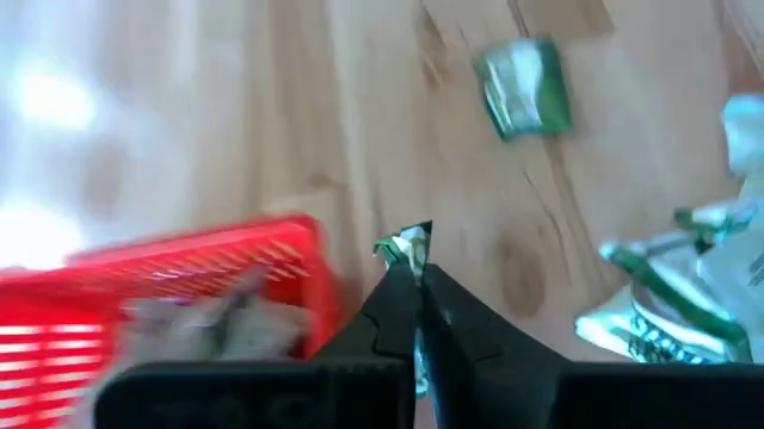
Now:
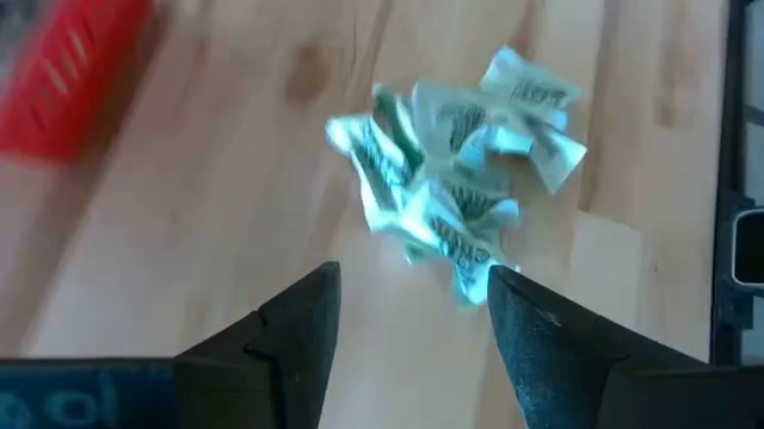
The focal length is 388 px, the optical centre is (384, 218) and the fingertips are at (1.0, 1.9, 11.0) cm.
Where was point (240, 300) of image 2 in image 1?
out of view
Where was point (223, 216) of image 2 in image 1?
out of view
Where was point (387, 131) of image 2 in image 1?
[670, 310]
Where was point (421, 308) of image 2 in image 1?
out of view
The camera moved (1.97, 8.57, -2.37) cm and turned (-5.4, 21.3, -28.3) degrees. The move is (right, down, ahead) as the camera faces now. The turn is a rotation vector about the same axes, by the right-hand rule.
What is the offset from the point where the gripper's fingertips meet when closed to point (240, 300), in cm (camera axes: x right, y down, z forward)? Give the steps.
In image 1: out of view, so can't triangulate
Estimated depth ≈ 16.1 cm
Right of the camera = (x - centre x) · depth / focal length = (240 - 384) · 16.1 / 388 = -6.0 cm
Down from the camera = (y - centre y) · depth / focal length = (300 - 218) · 16.1 / 388 = 3.4 cm
From the fingertips = (right, down, depth) - fingertips = (-6.0, 3.4, 16.1) - (1.0, 1.9, 11.0) = (-7.0, 1.5, 5.1) cm
Between the fingers? no
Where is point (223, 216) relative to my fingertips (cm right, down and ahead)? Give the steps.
In image 1: out of view, so can't triangulate
Estimated depth ≈ 16.5 cm
Right of the camera = (x - centre x) · depth / focal length = (223 - 384) · 16.5 / 388 = -6.8 cm
Down from the camera = (y - centre y) · depth / focal length = (216 - 218) · 16.5 / 388 = -0.1 cm
From the fingertips = (right, down, depth) - fingertips = (-6.8, -0.1, 16.5) - (1.0, 1.9, 11.0) = (-7.8, -2.0, 5.5) cm
Between the fingers? no
